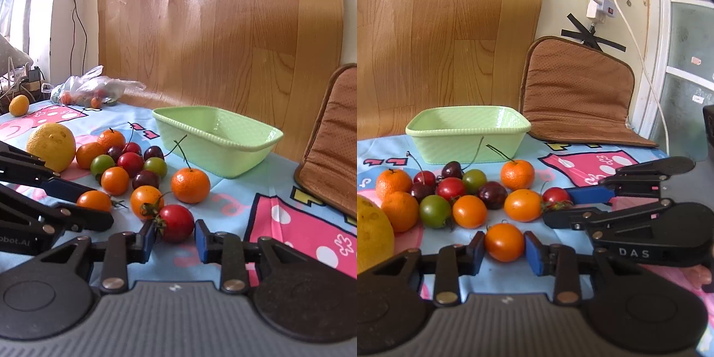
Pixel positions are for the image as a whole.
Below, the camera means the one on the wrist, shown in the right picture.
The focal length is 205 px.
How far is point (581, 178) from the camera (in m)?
0.265
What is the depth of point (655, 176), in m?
0.146
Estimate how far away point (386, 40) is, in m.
0.281
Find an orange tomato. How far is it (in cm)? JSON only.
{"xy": [504, 242], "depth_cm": 13.8}
